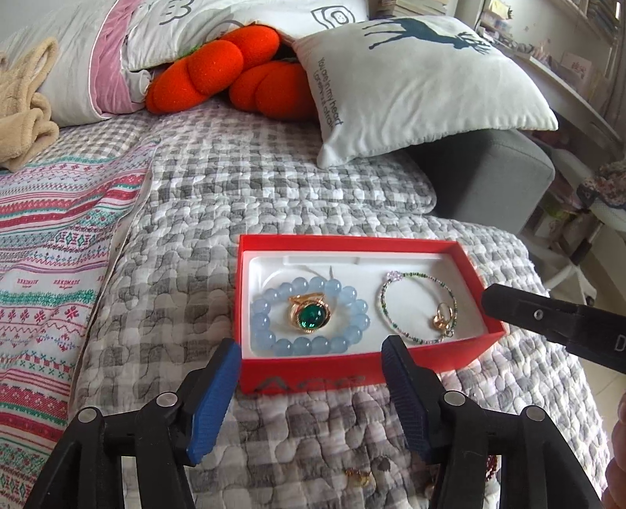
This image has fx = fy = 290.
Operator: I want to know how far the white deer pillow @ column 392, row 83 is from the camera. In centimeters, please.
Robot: 33.9
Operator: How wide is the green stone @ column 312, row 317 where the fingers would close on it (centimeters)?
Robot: 1.7
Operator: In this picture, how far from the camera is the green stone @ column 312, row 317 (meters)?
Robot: 0.170
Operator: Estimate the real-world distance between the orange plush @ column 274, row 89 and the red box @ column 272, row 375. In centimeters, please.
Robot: 52.3
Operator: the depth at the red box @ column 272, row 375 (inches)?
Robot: 5.9
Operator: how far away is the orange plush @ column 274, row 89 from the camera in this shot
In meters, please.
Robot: 0.482
